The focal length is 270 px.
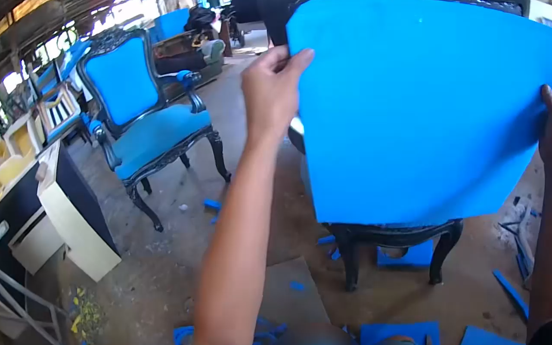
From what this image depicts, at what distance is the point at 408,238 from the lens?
65.7 cm

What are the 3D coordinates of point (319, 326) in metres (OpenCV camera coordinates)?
(0.141, 0.547, 0.816)

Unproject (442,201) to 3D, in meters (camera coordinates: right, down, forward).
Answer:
(0.313, 0.053, 0.428)

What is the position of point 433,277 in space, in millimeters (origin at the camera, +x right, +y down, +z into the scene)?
(581, 394, 805)

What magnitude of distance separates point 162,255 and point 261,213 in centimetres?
119.2

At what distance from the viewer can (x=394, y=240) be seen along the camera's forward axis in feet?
2.19

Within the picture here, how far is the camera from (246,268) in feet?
0.92

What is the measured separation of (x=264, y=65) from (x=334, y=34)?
0.310 feet

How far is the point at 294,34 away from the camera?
0.952 ft

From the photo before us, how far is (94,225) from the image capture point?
4.696ft

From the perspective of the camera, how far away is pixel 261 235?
0.29 meters

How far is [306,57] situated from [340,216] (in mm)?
322

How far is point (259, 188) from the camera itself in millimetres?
288

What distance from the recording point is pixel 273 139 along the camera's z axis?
0.941 feet

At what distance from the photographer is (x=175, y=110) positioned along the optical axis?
1556 millimetres

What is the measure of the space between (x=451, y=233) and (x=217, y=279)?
689 mm
